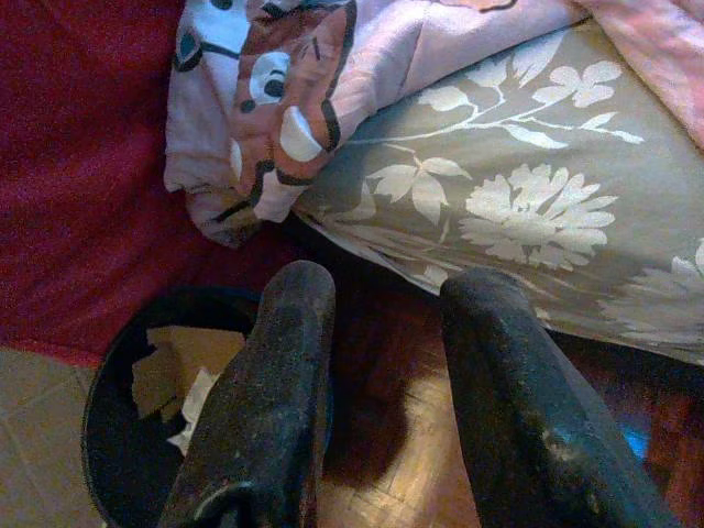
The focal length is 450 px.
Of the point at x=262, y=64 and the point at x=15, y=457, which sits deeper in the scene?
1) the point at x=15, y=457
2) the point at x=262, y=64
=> 1)
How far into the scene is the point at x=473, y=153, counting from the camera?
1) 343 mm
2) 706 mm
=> 1)
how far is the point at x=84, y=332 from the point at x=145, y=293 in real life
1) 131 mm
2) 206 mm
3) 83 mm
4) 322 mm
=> 3)
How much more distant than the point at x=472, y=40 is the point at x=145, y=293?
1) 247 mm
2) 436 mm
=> 1)
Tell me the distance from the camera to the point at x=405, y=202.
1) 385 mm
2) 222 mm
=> 1)
